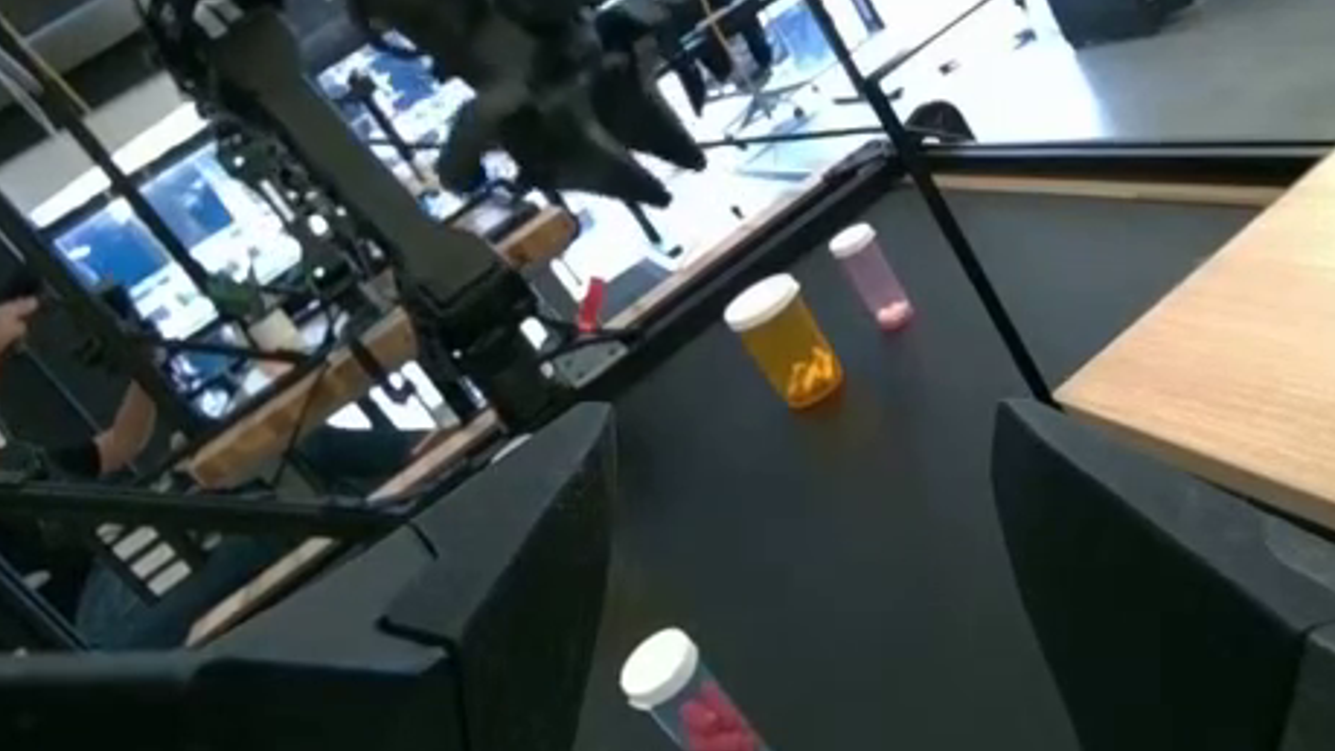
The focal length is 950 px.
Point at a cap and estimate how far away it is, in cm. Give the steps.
Pixel: (661, 665)
Opposite edges: (629, 698), (689, 639)
Size in the image = √((689 − 629)² + (698 − 639)²) = 84 px
Real size ≈ 2.7 cm
Depth = focal length × real size / size in the image = 950 × 2.7 / 84 = 30.5 cm
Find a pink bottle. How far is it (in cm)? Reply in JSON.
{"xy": [853, 243], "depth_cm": 57.5}
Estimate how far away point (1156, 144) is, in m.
0.554
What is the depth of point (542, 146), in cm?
46.2
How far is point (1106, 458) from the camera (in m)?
0.087
